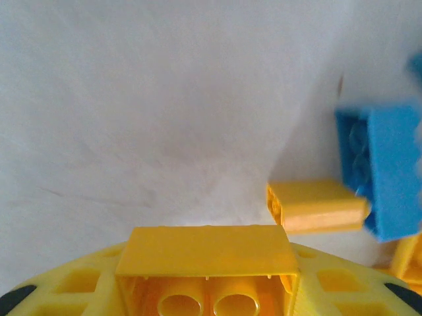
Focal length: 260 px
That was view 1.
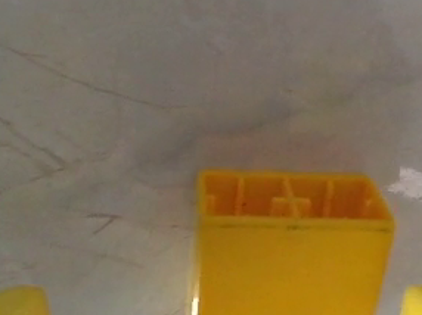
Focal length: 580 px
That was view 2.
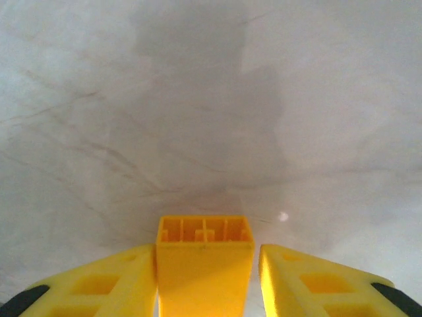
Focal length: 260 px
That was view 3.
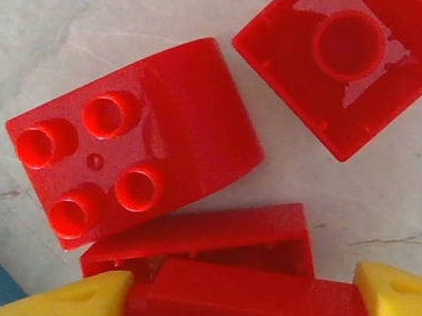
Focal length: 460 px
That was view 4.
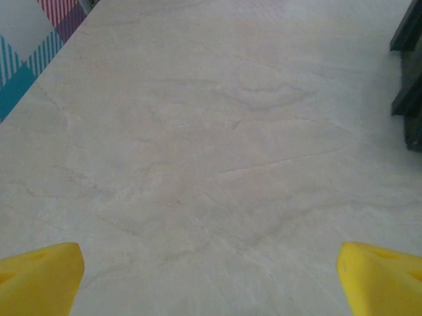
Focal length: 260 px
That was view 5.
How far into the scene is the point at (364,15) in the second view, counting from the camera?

Estimated at 9.0 centimetres.

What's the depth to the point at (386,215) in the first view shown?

Close to 11.9 centimetres.

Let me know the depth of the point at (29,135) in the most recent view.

About 26.6 centimetres.

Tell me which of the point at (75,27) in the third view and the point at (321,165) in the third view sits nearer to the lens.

The point at (75,27) in the third view sits closer.

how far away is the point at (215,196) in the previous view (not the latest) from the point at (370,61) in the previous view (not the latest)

I'd say 5.3 centimetres.

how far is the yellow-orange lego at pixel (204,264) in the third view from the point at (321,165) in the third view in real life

It's about 5.2 centimetres.

